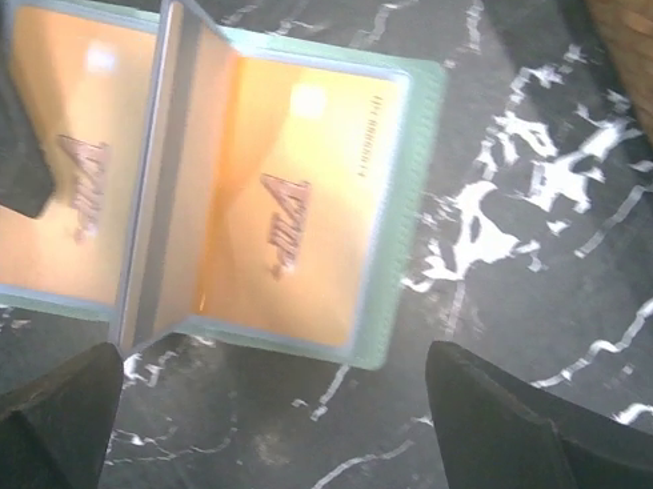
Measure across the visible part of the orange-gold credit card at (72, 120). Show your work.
True size: about 8.6 cm
Edges: (52, 292), (85, 19)
Apparent size = sqrt((85 - 52)^2 + (292 - 19)^2) = 275 px
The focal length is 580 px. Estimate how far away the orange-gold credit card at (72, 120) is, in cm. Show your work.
Distance = focal length * true size / apparent size = 580 * 8.6 / 275 = 18.1 cm
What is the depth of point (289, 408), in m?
0.212
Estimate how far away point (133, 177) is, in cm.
18.3
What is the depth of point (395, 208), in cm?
19.9
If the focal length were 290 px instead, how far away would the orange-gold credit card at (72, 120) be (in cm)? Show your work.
Distance = focal length * true size / apparent size = 290 * 8.6 / 275 = 9.1 cm
